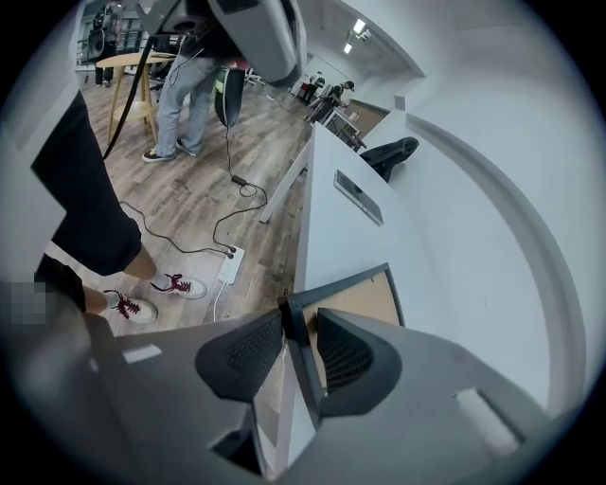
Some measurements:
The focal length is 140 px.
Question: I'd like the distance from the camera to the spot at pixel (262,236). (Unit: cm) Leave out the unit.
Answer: 103.9

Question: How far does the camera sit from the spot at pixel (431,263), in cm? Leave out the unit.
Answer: 60.9

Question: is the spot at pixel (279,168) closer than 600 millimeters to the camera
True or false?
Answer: False

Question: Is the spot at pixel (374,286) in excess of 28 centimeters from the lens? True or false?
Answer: False

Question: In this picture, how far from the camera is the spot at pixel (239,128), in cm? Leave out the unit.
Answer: 151.6

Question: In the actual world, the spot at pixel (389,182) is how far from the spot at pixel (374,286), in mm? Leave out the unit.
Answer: 1760

